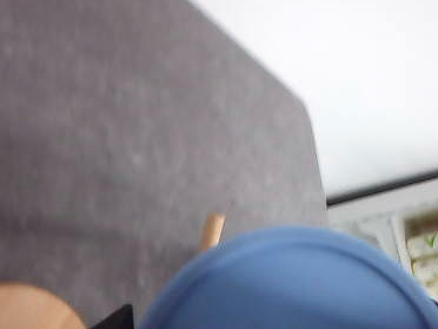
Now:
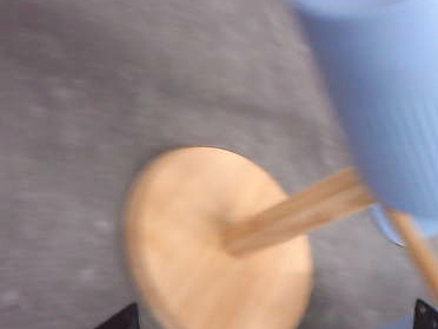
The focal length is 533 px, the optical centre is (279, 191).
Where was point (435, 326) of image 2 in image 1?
on the gripper
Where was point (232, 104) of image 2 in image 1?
[46, 229]
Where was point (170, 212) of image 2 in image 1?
out of view
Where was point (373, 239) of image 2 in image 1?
out of view
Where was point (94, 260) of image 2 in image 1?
out of view
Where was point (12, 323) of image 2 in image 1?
out of view
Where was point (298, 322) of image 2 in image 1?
out of view
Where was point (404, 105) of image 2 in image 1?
out of view
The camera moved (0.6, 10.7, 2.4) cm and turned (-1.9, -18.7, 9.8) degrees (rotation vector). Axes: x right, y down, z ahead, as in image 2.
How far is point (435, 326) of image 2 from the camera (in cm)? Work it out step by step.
Same point in image 1: it moves with the camera, so can't triangulate
Estimated depth ≈ 11.3 cm
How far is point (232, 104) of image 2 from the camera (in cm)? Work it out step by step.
Same point in image 1: (46, 229)
Lens distortion: small
Without the rotation = (46, 229) rotated by (1.9, 18.7, -9.8) degrees = (240, 231)
Disparity in y = 231 − 104 = 127 px
Pixels from centre = 231 − 191 = 40 px
Depth = (focal length × move down − pixels from centre × move ahead) ÷ disparity = (533 × 10.7 − 40 × 2.4) ÷ 127 = (5703.1 − 96) ÷ 127 = 5607.1 ÷ 127 = 44.2 cm
